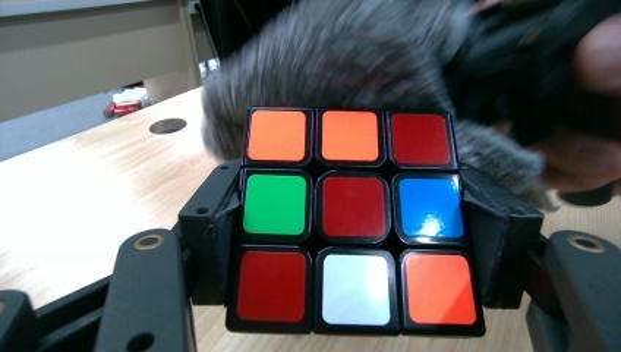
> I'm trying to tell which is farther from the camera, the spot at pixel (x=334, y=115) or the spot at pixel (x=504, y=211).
My answer is the spot at pixel (x=334, y=115).
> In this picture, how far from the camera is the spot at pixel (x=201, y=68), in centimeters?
184.9 cm, roughly.
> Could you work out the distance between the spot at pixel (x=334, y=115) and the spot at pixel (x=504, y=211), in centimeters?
Straight line: 5.4 cm.
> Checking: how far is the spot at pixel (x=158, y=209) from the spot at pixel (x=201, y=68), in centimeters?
It's about 176.3 cm.
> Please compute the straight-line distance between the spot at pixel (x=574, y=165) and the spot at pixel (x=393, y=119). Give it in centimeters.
Around 10.0 cm.
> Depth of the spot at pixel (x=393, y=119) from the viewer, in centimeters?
Its depth is about 9.9 cm.
